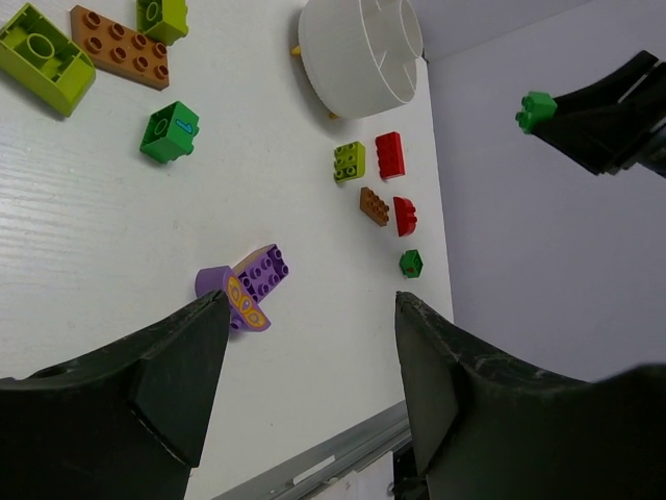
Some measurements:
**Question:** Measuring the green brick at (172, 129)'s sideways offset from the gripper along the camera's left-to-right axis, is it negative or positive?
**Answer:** negative

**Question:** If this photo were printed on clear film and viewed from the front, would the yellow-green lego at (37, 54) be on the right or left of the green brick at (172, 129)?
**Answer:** left

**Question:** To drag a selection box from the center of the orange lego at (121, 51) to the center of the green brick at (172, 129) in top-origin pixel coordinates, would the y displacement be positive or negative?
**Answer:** positive

